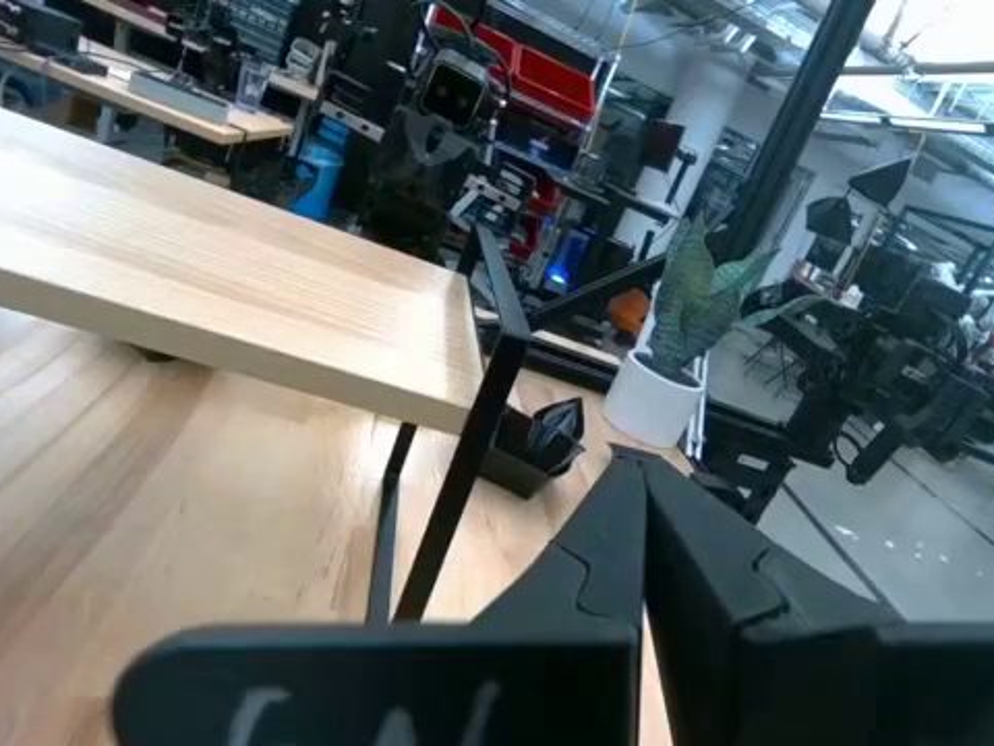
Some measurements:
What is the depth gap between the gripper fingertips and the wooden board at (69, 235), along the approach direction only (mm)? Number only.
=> 138
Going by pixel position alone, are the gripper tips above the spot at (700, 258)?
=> no
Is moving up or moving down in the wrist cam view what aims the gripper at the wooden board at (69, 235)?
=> up
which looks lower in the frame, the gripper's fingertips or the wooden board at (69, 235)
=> the gripper's fingertips
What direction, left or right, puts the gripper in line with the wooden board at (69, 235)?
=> left
